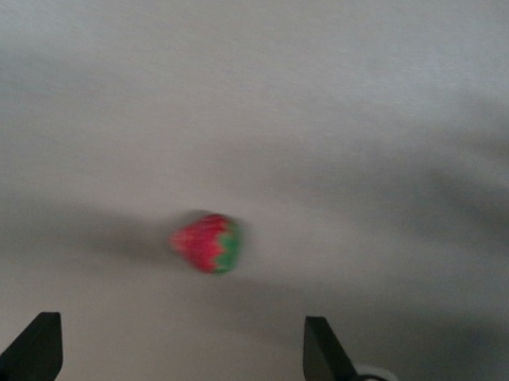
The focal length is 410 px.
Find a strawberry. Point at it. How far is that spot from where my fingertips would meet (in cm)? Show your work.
Where the fingertips would meet: at (183, 339), depth ≈ 16.4 cm
Strawberry: at (207, 243), depth ≈ 21.5 cm
Forward = object depth − fingertip depth = 21.5 − 16.4 = 5.1 cm
Right of the fingertips ≈ 0.9 cm
Down from the fingertips ≈ -3.1 cm
Distance = √(forward² + right² + down²) = √(5.1² + 0.9² + (-3.1)²) = 6.0 cm
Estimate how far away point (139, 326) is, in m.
0.242
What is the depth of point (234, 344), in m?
0.245
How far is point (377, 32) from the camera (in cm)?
20.7
